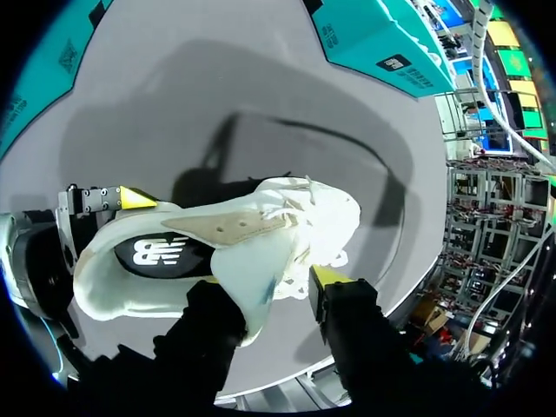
In this image, the depth of the point at (159,152) is roughly 159mm.
The camera is separated from the point at (171,62) by 146mm.
Out of the point at (346,155) and the point at (179,160), closest to the camera is the point at (179,160).
Of the point at (257,129) and the point at (392,287), the one in front from the camera's view is the point at (257,129).
Measured from the camera, the point at (412,133) is 355mm away.
The distance separating the point at (257,129) and the point at (392,287) is roughly 480mm.
